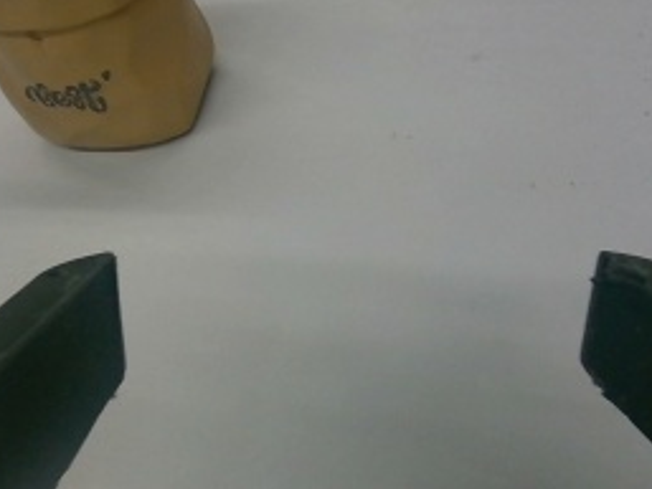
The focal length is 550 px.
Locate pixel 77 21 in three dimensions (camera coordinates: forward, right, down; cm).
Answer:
(17.3, -8.0, -7.2)

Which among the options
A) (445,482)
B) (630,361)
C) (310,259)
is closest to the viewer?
(630,361)

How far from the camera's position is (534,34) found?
226 millimetres

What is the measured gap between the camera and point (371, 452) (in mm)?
144

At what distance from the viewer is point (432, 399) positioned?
0.489ft

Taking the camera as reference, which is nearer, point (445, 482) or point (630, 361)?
point (630, 361)

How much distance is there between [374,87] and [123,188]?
10.8 centimetres

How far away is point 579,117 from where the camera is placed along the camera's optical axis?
0.20 meters

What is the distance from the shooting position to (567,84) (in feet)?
0.68

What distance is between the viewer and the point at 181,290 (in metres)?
0.18

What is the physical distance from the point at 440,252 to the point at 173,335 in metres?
0.09

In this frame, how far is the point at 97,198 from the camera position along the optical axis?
21.2cm

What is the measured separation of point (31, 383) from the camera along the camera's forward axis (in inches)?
2.60

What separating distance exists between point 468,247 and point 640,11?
0.13 metres

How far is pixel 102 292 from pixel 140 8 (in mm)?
134

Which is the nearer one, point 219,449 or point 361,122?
point 219,449

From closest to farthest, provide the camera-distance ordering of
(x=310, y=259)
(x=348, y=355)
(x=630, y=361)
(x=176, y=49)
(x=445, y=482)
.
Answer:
(x=630, y=361), (x=445, y=482), (x=348, y=355), (x=310, y=259), (x=176, y=49)

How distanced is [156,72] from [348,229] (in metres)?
0.09

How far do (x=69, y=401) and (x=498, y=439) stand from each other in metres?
0.11

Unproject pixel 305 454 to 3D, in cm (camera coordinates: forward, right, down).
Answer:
(14.5, -0.6, 5.6)

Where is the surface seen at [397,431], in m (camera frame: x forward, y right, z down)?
(0.146, 0.018, 0.049)

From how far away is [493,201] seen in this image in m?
0.18

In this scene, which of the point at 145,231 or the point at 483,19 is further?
the point at 483,19
